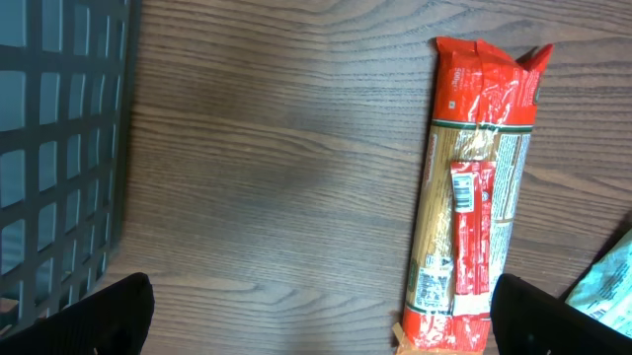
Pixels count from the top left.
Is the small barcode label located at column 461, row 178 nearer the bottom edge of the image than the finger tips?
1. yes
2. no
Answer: 2
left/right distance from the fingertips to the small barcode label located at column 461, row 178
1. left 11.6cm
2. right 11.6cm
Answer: 2
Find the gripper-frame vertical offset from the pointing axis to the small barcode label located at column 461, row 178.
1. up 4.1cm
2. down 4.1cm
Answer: 2
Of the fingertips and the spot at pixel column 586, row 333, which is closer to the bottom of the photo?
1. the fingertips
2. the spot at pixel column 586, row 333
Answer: 2
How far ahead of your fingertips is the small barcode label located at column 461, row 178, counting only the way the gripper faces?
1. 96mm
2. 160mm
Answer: 2
